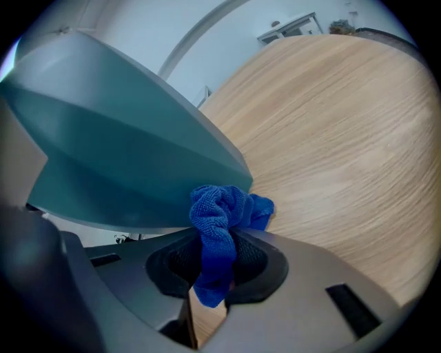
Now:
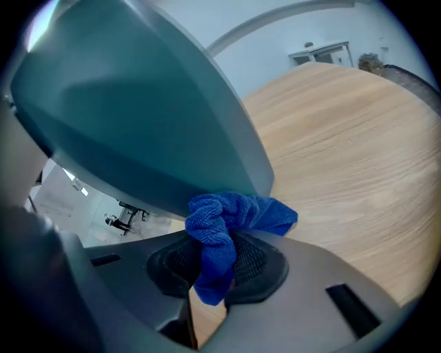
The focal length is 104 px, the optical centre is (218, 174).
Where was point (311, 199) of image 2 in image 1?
[287, 176]
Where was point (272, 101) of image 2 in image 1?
[242, 86]
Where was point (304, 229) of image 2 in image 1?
[283, 210]
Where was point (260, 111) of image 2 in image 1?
[232, 98]
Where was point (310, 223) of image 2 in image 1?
[289, 202]
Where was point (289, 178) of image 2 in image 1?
[262, 158]
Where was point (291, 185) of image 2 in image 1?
[265, 166]
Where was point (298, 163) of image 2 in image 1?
[269, 141]
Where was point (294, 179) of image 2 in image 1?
[267, 159]
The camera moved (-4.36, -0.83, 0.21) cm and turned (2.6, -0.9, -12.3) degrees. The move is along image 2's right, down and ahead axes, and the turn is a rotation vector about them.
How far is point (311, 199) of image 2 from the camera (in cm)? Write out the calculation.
Same point in image 1: (287, 176)
Lens distortion: too large to triangulate
Depth ~ 11.9 cm
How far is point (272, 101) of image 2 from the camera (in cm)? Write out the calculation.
Same point in image 1: (242, 86)
Lens distortion: too large to triangulate
Depth ~ 32.3 cm
